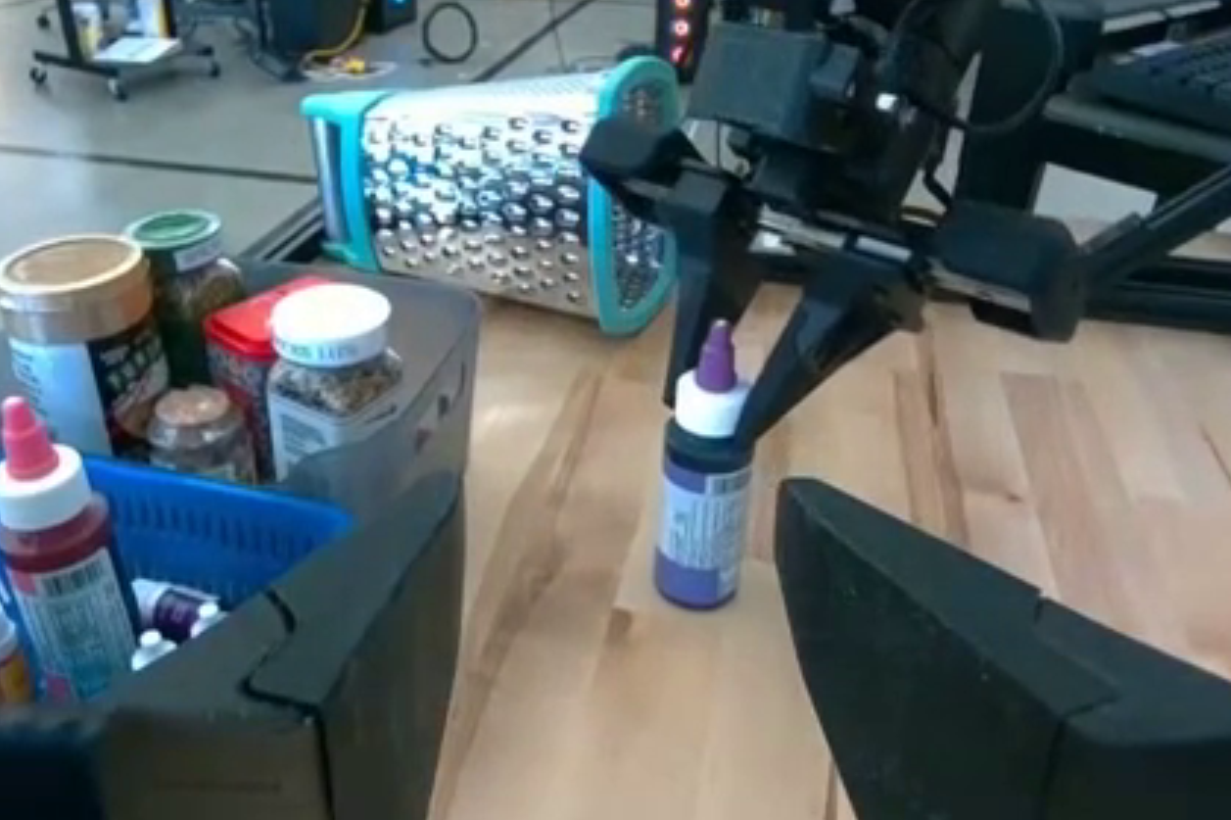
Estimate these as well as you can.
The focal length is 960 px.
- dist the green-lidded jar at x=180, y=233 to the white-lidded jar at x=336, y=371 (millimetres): 129
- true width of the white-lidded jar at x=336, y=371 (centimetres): 4.8
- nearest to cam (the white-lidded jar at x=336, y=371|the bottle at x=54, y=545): bottle
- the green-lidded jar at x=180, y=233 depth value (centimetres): 43.0
